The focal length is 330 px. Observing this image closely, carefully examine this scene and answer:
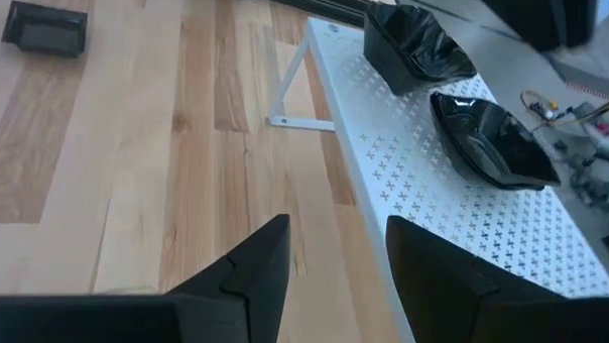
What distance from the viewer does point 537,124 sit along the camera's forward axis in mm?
2769

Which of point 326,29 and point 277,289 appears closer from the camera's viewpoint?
point 277,289

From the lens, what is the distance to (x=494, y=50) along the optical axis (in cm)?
329.5

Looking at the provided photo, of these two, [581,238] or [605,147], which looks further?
[605,147]

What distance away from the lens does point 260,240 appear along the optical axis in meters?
0.084

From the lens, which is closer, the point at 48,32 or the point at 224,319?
the point at 224,319

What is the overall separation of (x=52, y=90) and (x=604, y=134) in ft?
13.049

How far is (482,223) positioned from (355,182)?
10.5 cm

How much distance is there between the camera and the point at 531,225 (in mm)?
265

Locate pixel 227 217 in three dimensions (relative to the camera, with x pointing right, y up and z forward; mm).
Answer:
(-74, -44, 313)

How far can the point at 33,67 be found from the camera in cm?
31.5

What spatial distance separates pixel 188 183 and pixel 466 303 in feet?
0.957

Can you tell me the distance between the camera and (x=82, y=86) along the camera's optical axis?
0.325 m

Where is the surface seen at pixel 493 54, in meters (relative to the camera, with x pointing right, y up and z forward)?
(1.900, 1.170, 3.234)

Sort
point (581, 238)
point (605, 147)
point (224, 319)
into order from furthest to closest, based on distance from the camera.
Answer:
point (605, 147) > point (581, 238) > point (224, 319)

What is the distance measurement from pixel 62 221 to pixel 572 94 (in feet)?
15.017

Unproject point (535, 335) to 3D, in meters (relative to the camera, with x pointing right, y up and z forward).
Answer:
(0.033, -0.023, 0.046)

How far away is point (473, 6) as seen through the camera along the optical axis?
3.597m

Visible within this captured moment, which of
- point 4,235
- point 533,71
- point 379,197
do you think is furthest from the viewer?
point 533,71

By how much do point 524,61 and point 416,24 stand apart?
405.8cm

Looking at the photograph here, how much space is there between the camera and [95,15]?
0.379 meters

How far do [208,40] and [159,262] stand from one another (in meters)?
0.297

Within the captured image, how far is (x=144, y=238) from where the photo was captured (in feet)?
0.899
